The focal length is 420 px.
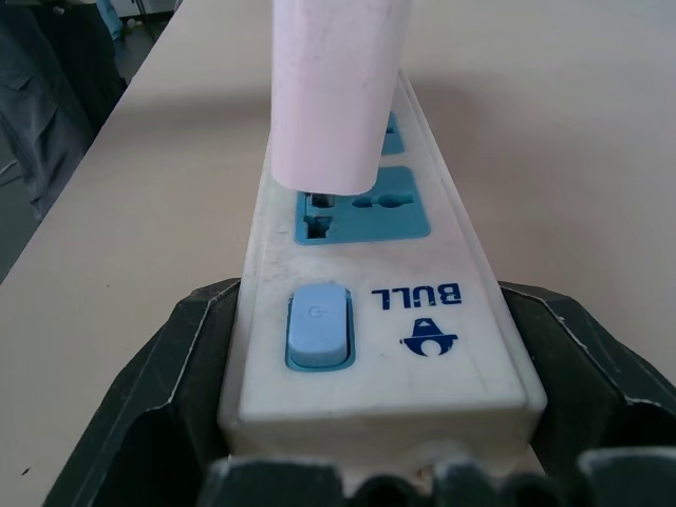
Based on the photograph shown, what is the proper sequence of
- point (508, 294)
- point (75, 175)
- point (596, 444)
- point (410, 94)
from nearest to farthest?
1. point (596, 444)
2. point (508, 294)
3. point (410, 94)
4. point (75, 175)

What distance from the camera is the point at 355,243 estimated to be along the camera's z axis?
91 mm

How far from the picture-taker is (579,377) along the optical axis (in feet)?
0.203

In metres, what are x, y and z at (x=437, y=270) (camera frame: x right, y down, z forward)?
(0.021, 0.004, 0.084)

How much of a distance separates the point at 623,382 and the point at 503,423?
0.061 ft

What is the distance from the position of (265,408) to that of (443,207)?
0.208 feet

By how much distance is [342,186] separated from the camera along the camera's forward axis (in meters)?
0.088

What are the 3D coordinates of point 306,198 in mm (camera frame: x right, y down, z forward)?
(-6, -14, 105)

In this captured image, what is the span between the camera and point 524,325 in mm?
76

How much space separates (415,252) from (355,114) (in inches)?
1.23

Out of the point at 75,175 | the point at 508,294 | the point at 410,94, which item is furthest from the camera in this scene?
the point at 75,175

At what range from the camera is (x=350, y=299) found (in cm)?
8.1

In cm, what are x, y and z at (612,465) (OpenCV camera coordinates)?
(3.3, 2.5, 4.8)

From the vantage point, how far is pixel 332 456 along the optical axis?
7.1 cm

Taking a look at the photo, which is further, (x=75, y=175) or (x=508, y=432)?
(x=75, y=175)

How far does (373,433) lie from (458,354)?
0.019m

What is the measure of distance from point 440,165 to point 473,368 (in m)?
0.068

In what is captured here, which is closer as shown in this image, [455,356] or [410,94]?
[455,356]

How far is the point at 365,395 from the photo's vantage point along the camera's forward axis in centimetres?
6.7

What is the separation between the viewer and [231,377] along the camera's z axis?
0.070 meters

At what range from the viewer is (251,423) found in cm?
6.5

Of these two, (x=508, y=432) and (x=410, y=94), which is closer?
(x=508, y=432)
